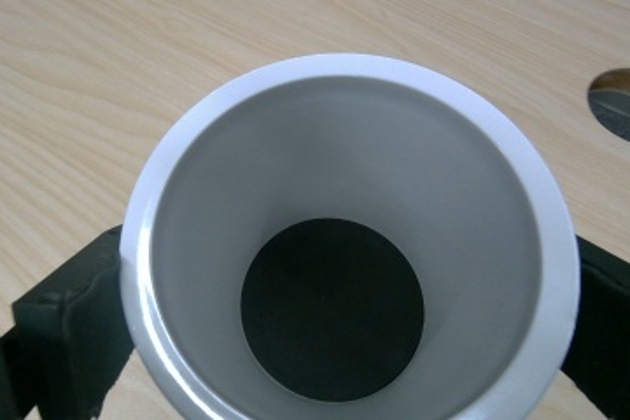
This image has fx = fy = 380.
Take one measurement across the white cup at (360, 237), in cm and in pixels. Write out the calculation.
Physical size ~ 8.2 cm
Endpoints: (123, 237), (574, 237)
Size in pixels = 574 - 123 = 451 px
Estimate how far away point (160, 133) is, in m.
0.20
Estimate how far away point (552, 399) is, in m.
0.14
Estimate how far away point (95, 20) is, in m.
0.24
